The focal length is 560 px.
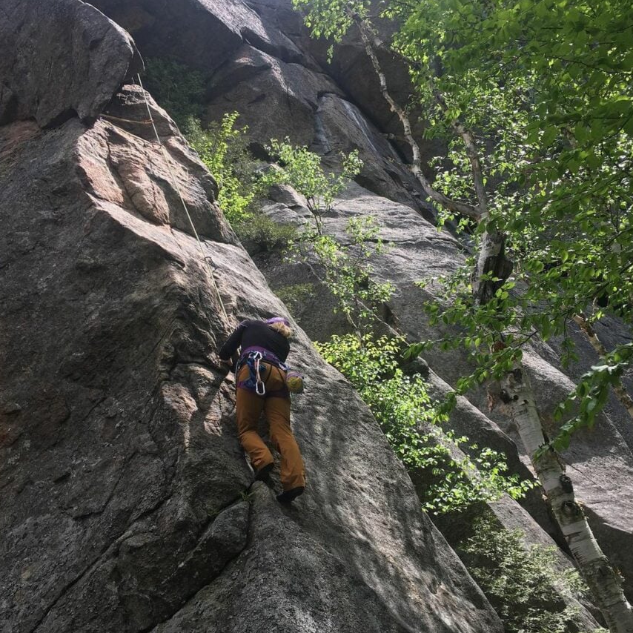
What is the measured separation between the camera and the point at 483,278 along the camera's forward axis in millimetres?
6846

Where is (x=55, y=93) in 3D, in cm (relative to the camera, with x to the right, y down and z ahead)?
(-450, -385, 960)

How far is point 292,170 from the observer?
1857cm

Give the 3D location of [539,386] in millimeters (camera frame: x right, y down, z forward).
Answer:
(6274, 1974, 15880)

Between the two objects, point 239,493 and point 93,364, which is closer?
point 239,493

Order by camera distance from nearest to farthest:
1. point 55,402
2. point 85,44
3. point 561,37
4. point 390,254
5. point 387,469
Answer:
1. point 561,37
2. point 55,402
3. point 387,469
4. point 85,44
5. point 390,254

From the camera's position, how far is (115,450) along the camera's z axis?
5456 mm

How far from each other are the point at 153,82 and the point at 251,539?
2405 centimetres

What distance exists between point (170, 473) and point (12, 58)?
30.4ft

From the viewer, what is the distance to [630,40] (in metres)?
4.24

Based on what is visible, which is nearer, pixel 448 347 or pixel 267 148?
pixel 448 347

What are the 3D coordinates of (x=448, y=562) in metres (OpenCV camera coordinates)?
(1.63, 3.04, 6.97)

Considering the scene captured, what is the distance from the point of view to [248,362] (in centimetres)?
589

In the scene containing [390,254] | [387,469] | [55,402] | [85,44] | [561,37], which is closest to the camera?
[561,37]

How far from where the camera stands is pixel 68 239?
23.6 ft

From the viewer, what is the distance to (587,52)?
186 inches

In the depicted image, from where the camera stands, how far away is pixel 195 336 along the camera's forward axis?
6.42 metres

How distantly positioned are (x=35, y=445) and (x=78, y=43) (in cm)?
750

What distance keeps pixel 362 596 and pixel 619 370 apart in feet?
8.61

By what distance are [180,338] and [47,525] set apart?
221 cm

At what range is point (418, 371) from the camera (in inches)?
552

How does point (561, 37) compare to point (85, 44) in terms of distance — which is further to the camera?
point (85, 44)

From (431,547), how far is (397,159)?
94.0 feet
